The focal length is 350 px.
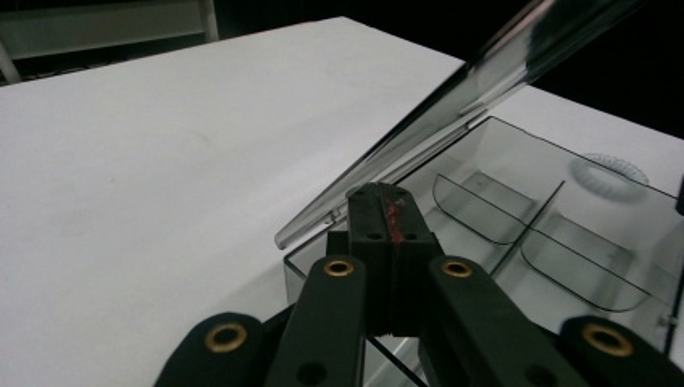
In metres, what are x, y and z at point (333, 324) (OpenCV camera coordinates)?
(-0.001, 0.021, 0.056)

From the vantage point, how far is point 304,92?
1.105 feet

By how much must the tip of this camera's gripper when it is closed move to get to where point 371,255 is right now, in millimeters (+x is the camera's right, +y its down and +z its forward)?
(-3, 7, -34)

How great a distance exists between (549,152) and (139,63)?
1.238ft

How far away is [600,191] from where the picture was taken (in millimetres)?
210

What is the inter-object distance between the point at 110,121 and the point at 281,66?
6.89 inches

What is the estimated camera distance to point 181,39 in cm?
152.7

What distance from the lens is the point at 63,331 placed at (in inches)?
5.99

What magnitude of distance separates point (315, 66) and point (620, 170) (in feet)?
0.986

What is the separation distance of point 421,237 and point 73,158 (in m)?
0.257

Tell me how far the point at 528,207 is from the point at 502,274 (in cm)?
7.0

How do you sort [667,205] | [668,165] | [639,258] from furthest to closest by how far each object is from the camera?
[668,165] > [639,258] > [667,205]

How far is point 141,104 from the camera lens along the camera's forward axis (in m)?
0.296

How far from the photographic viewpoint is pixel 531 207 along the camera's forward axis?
240mm

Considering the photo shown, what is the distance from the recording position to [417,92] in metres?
0.358

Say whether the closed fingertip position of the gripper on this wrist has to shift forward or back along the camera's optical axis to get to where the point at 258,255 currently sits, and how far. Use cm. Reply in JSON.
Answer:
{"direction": "forward", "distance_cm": 7.8}

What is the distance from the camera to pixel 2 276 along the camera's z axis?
169 millimetres

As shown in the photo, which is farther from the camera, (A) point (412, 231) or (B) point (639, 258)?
(B) point (639, 258)

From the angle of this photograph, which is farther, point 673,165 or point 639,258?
point 673,165

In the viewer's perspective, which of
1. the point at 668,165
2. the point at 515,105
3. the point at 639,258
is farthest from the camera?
the point at 515,105

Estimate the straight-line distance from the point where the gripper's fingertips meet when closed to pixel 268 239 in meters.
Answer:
0.102

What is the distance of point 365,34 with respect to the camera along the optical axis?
482mm

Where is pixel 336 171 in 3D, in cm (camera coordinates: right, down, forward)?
(-0.4, -1.6, 25.1)

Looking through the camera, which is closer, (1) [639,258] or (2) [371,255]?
(2) [371,255]

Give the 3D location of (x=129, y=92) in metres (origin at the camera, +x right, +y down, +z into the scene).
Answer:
(-0.189, -0.090, 0.310)

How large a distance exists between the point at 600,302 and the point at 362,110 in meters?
0.225

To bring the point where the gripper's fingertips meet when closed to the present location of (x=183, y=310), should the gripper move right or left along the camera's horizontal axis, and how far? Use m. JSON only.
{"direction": "left", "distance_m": 0.085}
